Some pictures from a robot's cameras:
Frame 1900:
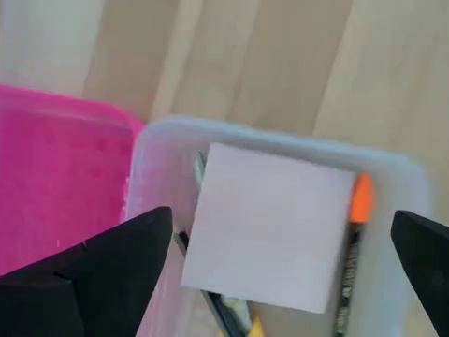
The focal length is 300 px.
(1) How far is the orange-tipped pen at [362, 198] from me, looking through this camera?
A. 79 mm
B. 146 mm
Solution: B.
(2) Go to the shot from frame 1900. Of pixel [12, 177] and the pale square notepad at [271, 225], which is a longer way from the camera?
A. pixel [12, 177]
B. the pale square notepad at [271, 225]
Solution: A.
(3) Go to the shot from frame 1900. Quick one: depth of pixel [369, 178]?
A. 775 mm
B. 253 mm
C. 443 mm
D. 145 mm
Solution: D.
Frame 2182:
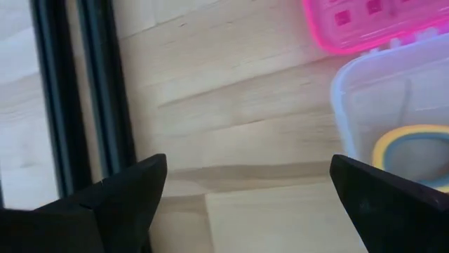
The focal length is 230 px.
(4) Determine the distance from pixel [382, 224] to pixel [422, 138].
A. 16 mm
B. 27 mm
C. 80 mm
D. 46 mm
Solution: C.
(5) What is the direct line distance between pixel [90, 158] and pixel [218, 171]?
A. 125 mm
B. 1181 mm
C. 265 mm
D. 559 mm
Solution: A.
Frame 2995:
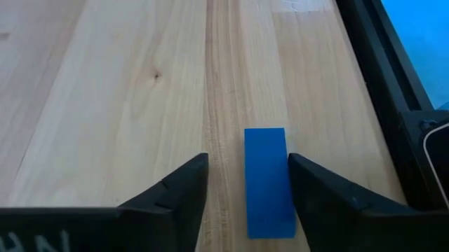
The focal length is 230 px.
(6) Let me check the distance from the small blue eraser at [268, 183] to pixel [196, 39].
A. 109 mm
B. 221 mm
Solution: A.
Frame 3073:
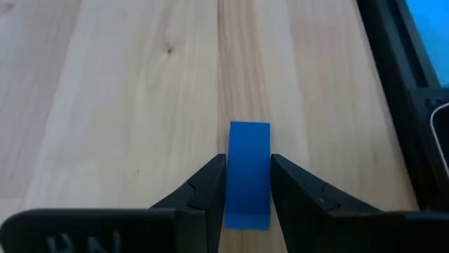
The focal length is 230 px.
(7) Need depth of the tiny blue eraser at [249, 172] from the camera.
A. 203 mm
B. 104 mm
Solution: B.
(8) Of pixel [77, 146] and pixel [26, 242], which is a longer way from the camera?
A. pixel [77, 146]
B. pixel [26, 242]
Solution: A.
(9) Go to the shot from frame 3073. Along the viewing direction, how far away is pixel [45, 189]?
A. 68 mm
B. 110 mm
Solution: B.
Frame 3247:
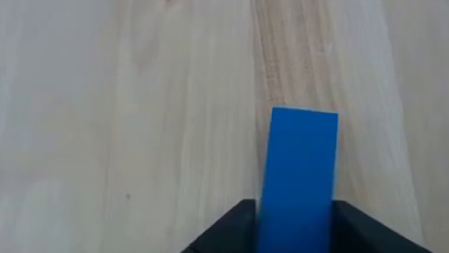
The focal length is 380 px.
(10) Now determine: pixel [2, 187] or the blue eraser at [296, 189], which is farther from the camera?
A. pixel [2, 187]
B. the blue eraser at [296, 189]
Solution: A.
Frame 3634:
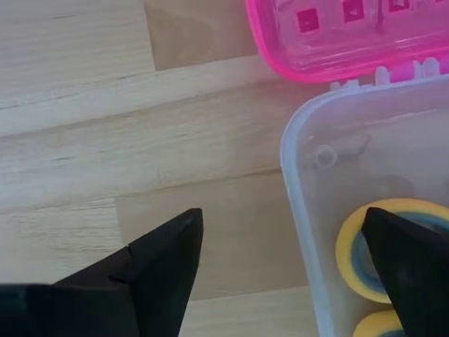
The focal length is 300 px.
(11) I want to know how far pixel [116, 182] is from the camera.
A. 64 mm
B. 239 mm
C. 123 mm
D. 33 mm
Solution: C.
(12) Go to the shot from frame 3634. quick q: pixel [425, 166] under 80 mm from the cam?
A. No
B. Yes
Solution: A.
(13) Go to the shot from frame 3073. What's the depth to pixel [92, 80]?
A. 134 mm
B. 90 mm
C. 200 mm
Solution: A.
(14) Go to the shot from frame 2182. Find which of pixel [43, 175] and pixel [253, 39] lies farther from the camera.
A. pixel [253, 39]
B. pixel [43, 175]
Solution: B.
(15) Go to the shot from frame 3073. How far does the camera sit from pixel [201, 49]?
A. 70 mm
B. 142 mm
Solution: B.
